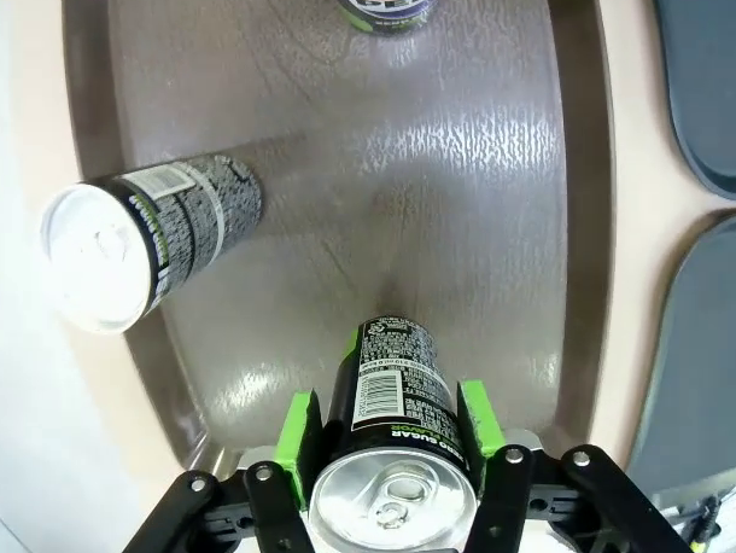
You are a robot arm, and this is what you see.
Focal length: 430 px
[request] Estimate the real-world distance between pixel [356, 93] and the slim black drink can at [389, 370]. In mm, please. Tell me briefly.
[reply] From pixel [356, 93] to the slim black drink can at [389, 370] it is 140 mm.
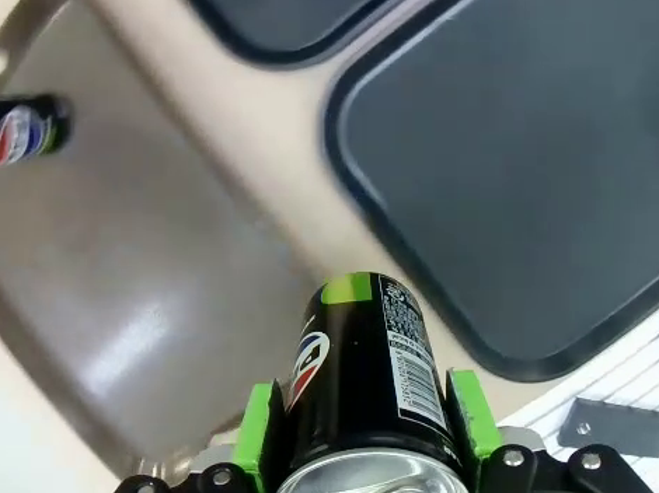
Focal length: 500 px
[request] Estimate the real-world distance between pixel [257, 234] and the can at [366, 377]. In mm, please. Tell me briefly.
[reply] From pixel [257, 234] to the can at [366, 377] it is 244 mm.
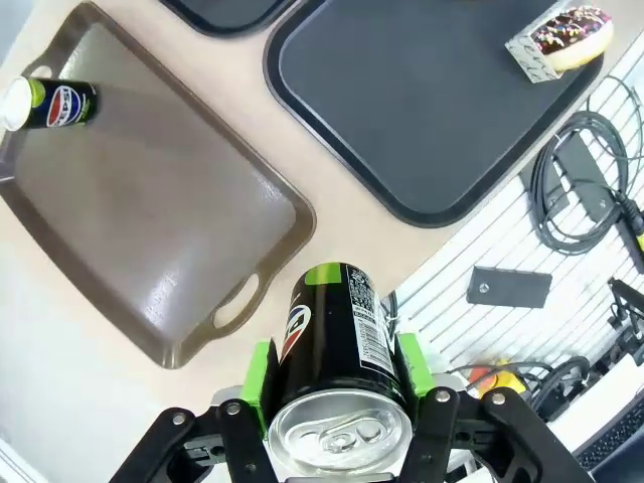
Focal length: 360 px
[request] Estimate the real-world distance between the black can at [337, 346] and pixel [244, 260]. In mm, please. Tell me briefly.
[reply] From the black can at [337, 346] to pixel [244, 260] it is 289 mm.
